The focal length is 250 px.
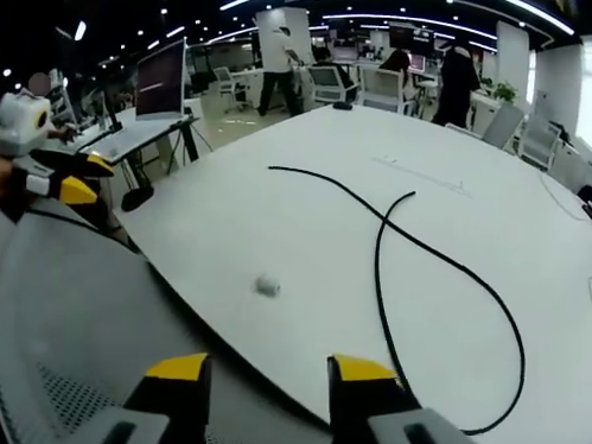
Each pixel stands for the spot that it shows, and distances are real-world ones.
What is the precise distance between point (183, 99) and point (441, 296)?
743 millimetres

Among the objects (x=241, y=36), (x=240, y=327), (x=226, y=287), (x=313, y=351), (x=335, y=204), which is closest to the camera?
(x=313, y=351)

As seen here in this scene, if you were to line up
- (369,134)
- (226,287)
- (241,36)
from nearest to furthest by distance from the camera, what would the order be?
(226,287) → (369,134) → (241,36)

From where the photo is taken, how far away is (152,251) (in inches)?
16.26

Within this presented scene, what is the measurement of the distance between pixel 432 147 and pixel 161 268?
0.850 meters

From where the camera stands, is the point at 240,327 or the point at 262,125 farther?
the point at 262,125

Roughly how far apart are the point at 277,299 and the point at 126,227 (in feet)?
1.344

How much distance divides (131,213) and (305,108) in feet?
12.408

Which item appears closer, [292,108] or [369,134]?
[369,134]

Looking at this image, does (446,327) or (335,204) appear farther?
(335,204)

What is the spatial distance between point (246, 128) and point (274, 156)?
125.57 inches

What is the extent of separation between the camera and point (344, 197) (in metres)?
0.505

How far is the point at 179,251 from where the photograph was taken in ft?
1.341

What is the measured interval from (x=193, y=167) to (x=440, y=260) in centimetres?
66.8

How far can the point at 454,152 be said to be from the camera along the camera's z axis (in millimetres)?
717

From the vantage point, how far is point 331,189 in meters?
0.532

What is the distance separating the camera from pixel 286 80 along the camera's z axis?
3537 mm

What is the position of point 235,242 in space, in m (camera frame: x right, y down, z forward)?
(-0.103, 0.035, 0.417)

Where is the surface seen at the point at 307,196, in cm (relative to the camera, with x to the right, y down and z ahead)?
(2.5, -5.3, 51.4)

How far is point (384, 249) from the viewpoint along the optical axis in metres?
0.385

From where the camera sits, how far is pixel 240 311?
30.9 centimetres

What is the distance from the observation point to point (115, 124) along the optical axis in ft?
3.968

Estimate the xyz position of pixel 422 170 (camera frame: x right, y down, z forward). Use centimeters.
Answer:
(34.0, -14.4, 59.9)
